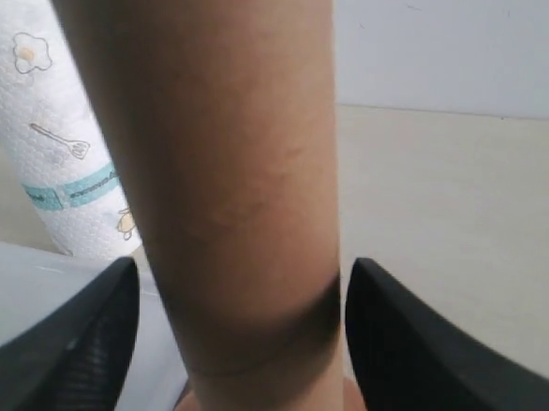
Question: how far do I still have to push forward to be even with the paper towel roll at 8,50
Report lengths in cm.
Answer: That'd be 17.5 centimetres.

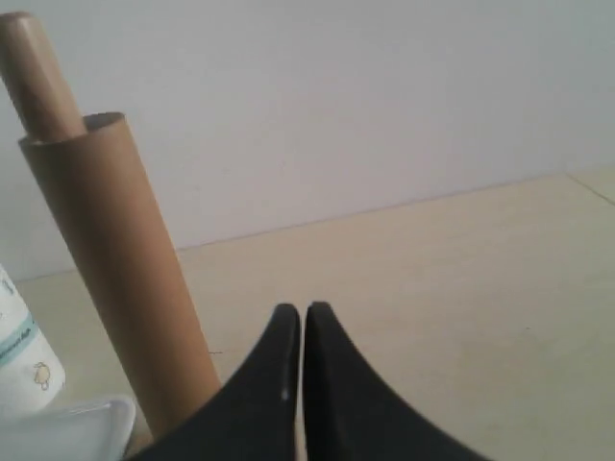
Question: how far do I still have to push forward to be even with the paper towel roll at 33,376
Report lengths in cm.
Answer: That'd be 25.8 centimetres.

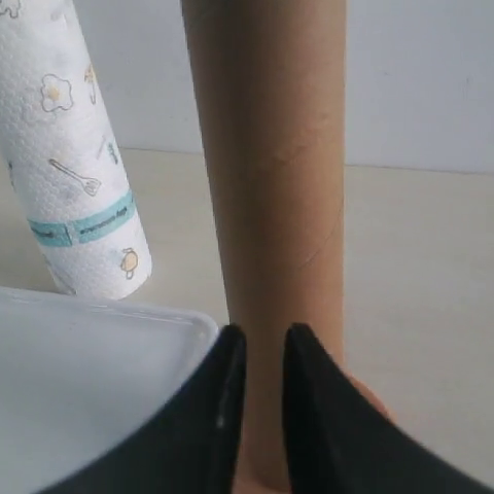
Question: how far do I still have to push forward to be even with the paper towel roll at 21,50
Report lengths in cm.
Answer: That'd be 23.2 centimetres.

